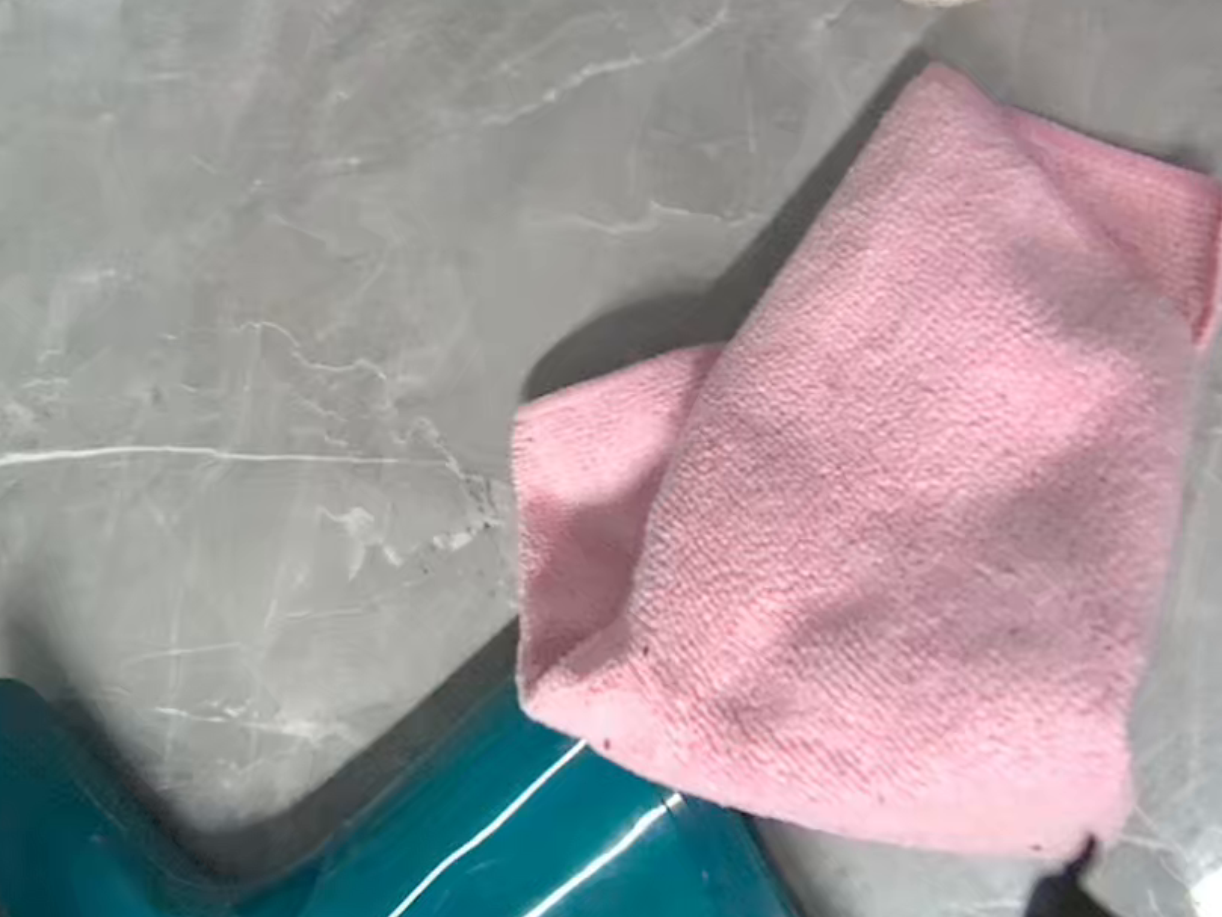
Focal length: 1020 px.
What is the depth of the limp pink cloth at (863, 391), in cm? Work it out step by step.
Real size ≈ 18.3 cm
Edges: (783, 818), (924, 75)
Apparent size = sqrt((924 - 783)^2 + (818 - 75)^2) = 756 px
Distance from the camera = focal length * real size / apparent size = 1020 * 18.3 / 756 = 24.7 cm
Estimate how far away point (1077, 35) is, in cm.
26.5
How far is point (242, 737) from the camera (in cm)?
37.7
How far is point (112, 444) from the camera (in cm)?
40.7
